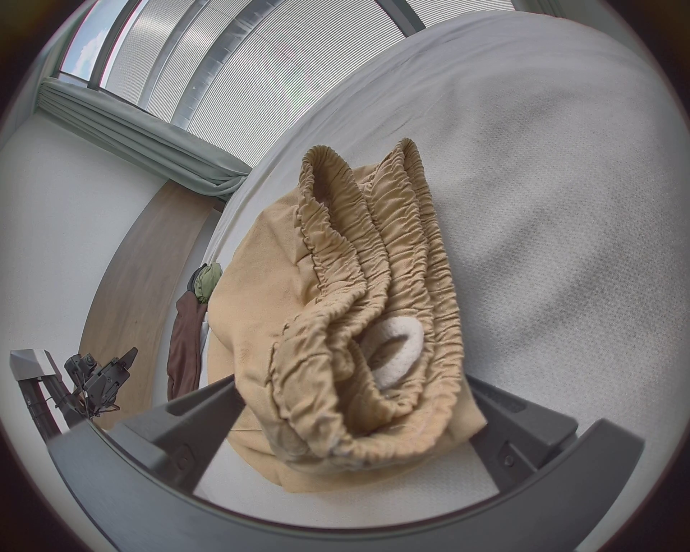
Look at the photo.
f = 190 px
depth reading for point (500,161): 7.5 cm.
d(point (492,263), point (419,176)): 5.5 cm.
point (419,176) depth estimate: 8.6 cm.
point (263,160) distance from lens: 89.7 cm.
